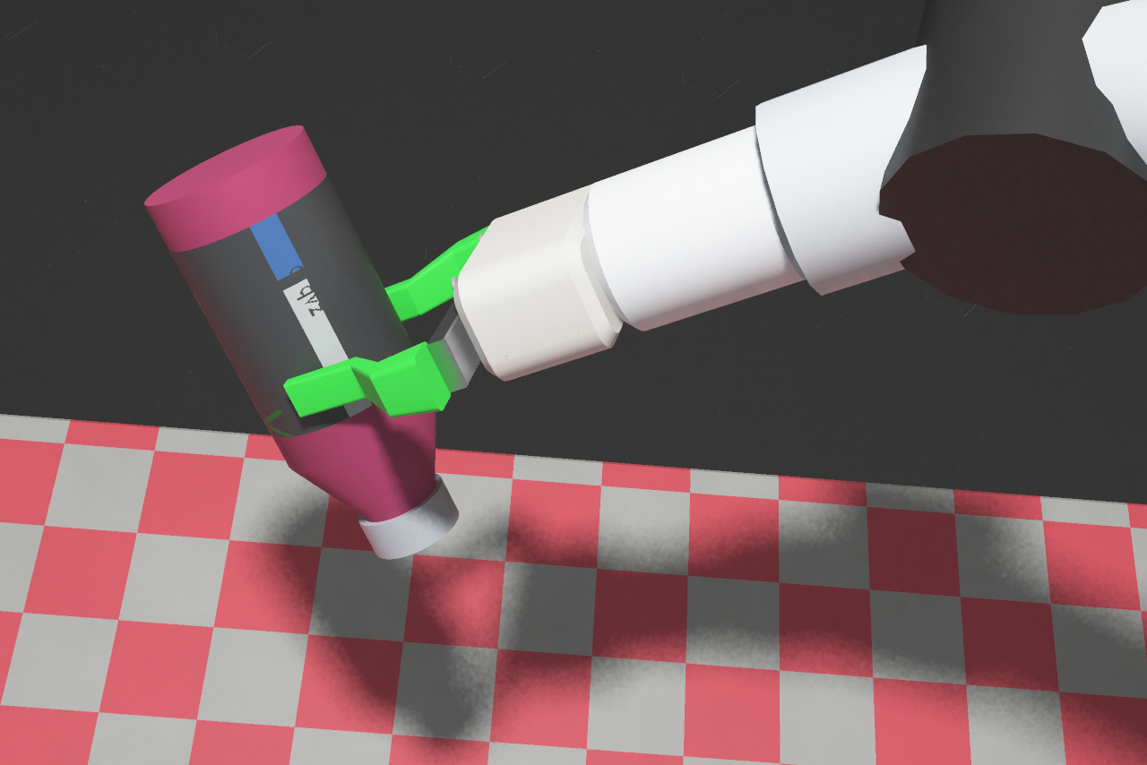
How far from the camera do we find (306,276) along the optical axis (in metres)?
0.452

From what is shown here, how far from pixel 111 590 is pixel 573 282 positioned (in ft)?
1.308

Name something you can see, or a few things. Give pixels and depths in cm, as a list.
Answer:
- bottle (304, 319): 45.5 cm

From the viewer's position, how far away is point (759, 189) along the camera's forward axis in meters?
0.416

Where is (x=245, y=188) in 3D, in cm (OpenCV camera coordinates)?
(-9.2, -5.5, 44.1)

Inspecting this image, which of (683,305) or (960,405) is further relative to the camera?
(960,405)

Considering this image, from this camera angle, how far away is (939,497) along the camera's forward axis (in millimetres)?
786

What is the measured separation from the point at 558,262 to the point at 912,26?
5.903 feet

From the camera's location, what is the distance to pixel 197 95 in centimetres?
198.1

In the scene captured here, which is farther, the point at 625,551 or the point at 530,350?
the point at 625,551

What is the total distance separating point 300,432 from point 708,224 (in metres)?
0.140

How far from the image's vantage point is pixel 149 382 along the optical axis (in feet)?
5.831

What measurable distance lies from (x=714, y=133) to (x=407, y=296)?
60.81 inches

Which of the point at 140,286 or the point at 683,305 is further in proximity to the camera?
the point at 140,286

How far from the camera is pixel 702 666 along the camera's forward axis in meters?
0.735

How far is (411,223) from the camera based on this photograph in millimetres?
1904

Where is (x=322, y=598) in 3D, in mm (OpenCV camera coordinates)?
(-119, 102, 741)

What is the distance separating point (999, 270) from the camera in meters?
0.410
